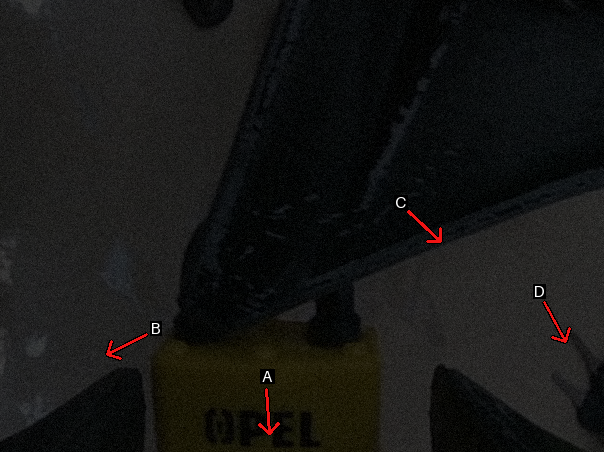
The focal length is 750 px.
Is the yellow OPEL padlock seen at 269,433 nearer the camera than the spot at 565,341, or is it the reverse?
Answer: The yellow OPEL padlock seen at 269,433.
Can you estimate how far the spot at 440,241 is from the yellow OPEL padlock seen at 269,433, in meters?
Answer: ~0.05 m.
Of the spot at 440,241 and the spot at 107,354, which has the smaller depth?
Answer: The spot at 440,241.
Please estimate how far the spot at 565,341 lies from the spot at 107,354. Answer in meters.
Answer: ~0.31 m.
